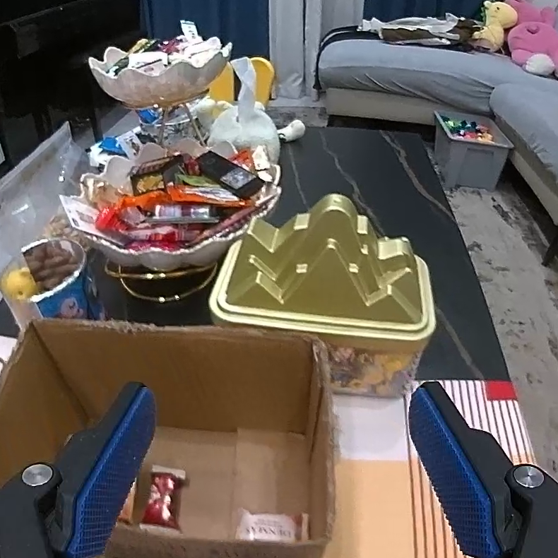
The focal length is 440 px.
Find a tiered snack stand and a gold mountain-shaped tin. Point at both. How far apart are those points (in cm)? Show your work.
Tiered snack stand: pixel (171, 199), depth ≈ 49.5 cm
Gold mountain-shaped tin: pixel (326, 277), depth ≈ 36.9 cm
Gap across the image ≈ 18.9 cm
Depth gap = 49.5 - 36.9 = 12.6 cm
Total distance = √(gap across the image² + depth gap²) = √(18.9² + 12.6²) = 22.7 cm
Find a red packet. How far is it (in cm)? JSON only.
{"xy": [162, 499], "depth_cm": 32.1}
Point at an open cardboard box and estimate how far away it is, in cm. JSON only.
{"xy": [51, 397], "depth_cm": 32.8}
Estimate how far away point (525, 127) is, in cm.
128.0
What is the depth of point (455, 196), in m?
1.56
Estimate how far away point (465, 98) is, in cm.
162.2
